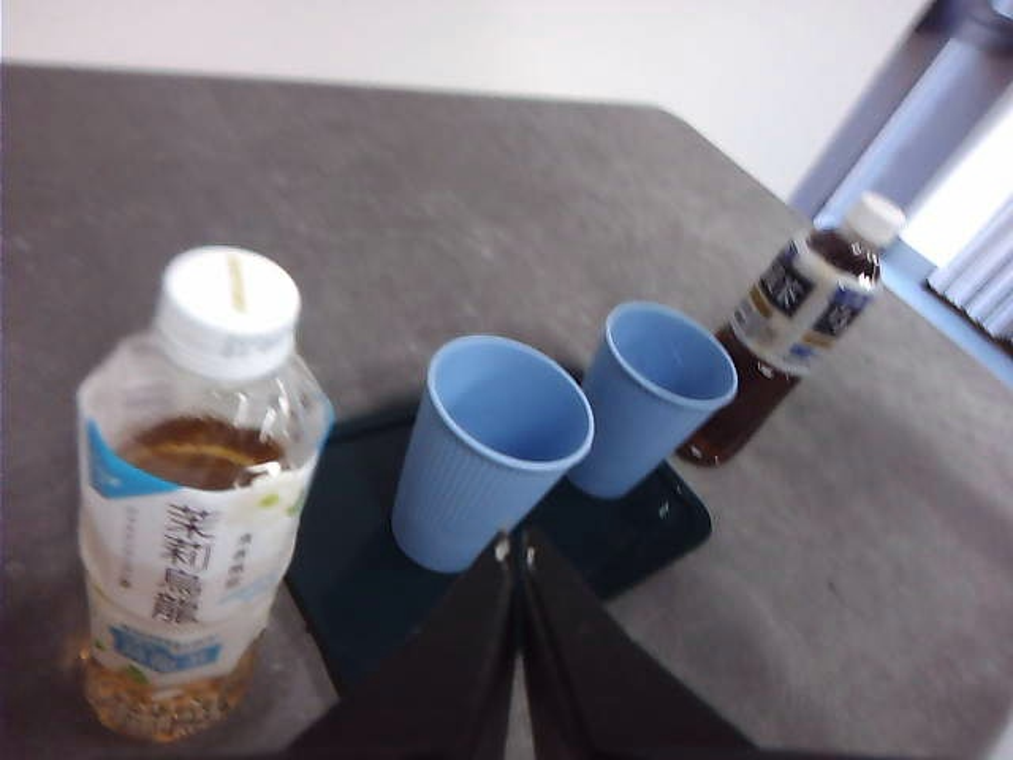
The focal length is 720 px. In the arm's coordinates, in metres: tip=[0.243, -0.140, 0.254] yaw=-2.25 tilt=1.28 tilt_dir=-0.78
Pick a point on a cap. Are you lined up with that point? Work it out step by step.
Cap: at (227, 312)
Spot straight below the gripper: below the image
Error right in the image ≈ -0.067 m
Error up in the image ≈ 0.063 m
Image right, in the arm's axes = (cos(yaw), sin(yaw)) = (cos(-2.25), sin(-2.25)) = (-0.628, -0.778)
Image up, in the arm's axes = (-sin(yaw), cos(yaw)) = (0.778, -0.628)
Move = error right × image right + error up × image up = -0.067 × (-0.628, -0.778) + 0.063 × (0.778, -0.628) = (0.091, 0.013) m
Goal = tip + move = (0.243, -0.140) + (0.091, 0.013) = (0.334, -0.127) m
Distance to move = √(0.091² + 0.013²) = 0.092 m
Lined up (within 0.02 m)? 0.092 ≥ 0.02, so no
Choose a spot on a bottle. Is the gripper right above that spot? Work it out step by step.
Bottle: at (206, 418)
Spot straight below the gripper: below the image
Error right in the image ≈ -0.069 m
Error up in the image ≈ 0.058 m
Image right, in the arm's axes = (cos(yaw), sin(yaw)) = (cos(-2.25), sin(-2.25)) = (-0.628, -0.778)
Image up, in the arm's axes = (-sin(yaw), cos(yaw)) = (0.778, -0.628)
Move = error right × image right + error up × image up = -0.069 × (-0.628, -0.778) + 0.058 × (0.778, -0.628) = (0.088, 0.017) m
Goal = tip + move = (0.243, -0.140) + (0.088, 0.017) = (0.331, -0.123) m
Distance to move = √(0.088² + 0.017²) = 0.090 m
Lined up (within 0.02 m)? 0.090 ≥ 0.02, so no
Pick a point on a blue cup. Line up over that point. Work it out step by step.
Blue cup: at (504, 420)
Spot straight below the gripper: below the image
Error right in the image ≈ 0.040 m
Error up in the image ≈ 0.213 m
Image right, in the arm's axes = (cos(yaw), sin(yaw)) = (cos(-2.25), sin(-2.25)) = (-0.628, -0.778)
Image up, in the arm's axes = (-sin(yaw), cos(yaw)) = (0.778, -0.628)
Move = error right × image right + error up × image up = 0.040 × (-0.628, -0.778) + 0.213 × (0.778, -0.628) = (0.141, -0.165) m
Goal = tip + move = (0.243, -0.140) + (0.141, -0.165) = (0.384, -0.305) m
Distance to move = √(0.141² + (-0.165)²) = 0.217 m
Already lined up (within 0.02 m)? 0.217 ≥ 0.02, so no
